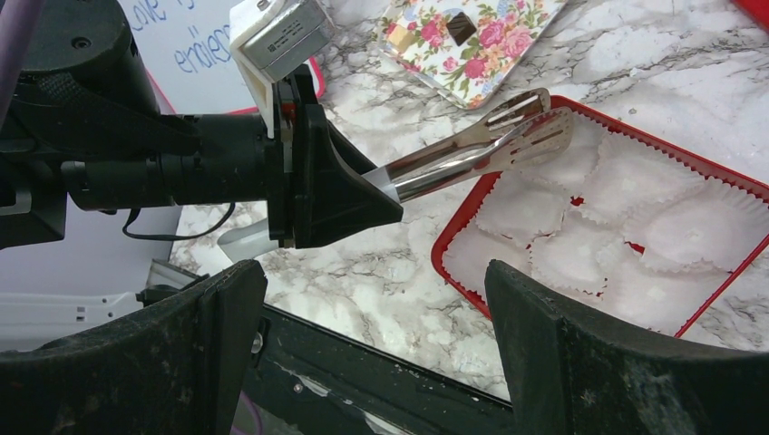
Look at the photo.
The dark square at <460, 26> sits 40 centimetres from the gripper's fingertips.
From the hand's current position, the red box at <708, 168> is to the right.
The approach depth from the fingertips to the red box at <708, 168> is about 12 centimetres.
